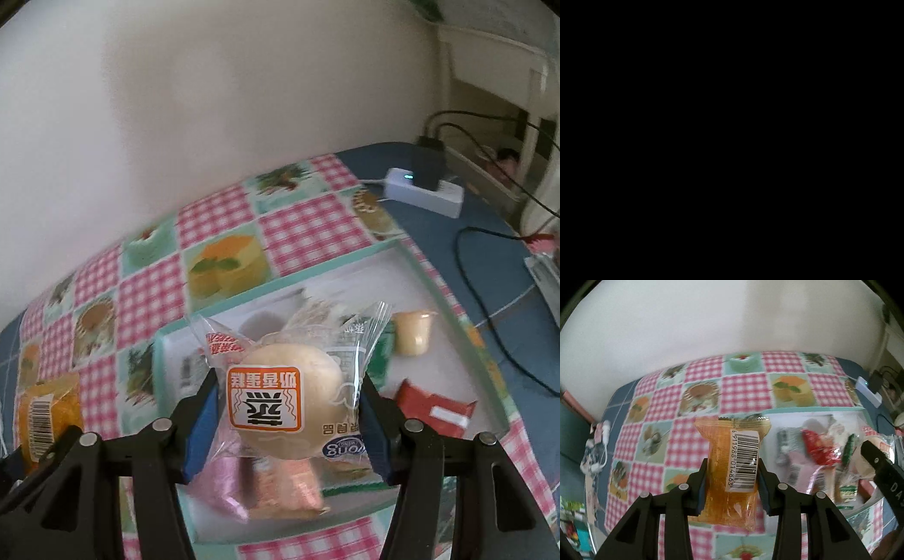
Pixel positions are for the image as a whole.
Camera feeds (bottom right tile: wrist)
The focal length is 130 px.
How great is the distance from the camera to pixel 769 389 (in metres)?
0.304

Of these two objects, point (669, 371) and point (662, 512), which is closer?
point (662, 512)

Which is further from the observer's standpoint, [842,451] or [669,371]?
[669,371]

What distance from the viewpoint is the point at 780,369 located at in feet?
1.060

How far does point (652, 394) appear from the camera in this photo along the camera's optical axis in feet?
1.250

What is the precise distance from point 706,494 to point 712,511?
0.015 meters

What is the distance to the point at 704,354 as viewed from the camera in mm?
413

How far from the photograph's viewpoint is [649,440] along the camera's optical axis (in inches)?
11.76

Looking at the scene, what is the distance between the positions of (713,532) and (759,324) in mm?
530

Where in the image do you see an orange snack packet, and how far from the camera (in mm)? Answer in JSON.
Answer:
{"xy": [732, 463], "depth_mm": 88}

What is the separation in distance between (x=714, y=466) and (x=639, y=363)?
1.971ft

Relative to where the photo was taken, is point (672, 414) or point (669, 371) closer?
point (672, 414)

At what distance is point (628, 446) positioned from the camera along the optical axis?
0.307 meters

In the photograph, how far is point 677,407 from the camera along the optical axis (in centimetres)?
33.3

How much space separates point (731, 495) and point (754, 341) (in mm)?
437

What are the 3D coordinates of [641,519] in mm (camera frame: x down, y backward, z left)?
(47, -43, 46)

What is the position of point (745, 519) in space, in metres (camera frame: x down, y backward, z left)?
(0.070, -0.084, -0.011)

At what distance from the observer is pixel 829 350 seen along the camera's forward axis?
12.75 inches
